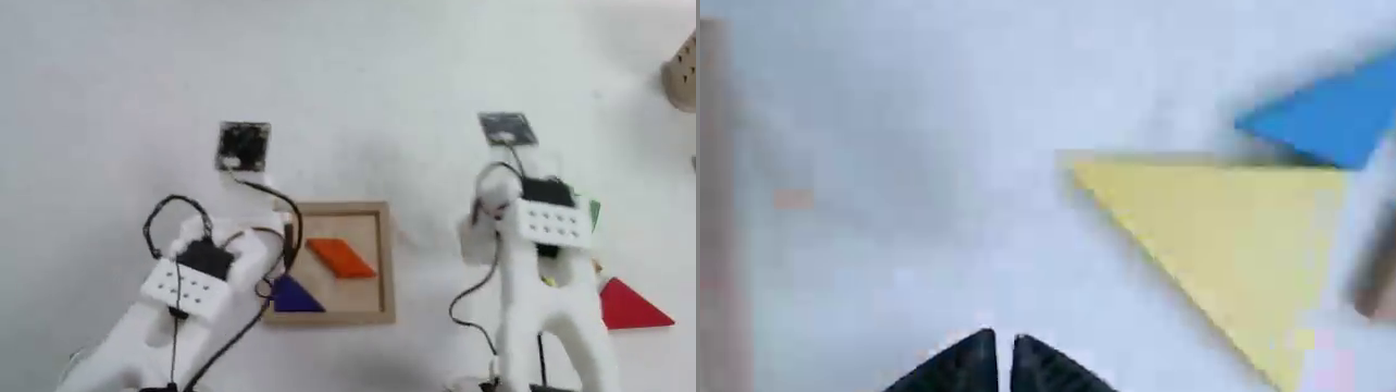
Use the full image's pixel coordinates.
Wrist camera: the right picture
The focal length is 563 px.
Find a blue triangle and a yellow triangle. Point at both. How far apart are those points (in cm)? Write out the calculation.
Blue triangle: at (1346, 108), depth ≈ 12.9 cm
Yellow triangle: at (1227, 250), depth ≈ 14.1 cm
Difference across the image ≈ 3.9 cm
Depth difference = 14.1 - 12.9 = 1.2 cm
Distance = √(difference across the image² + depth difference²) = √(3.9² + 1.2²) = 4.1 cm
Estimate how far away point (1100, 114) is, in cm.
13.8
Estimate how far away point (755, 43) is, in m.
0.135
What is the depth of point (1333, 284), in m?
0.152
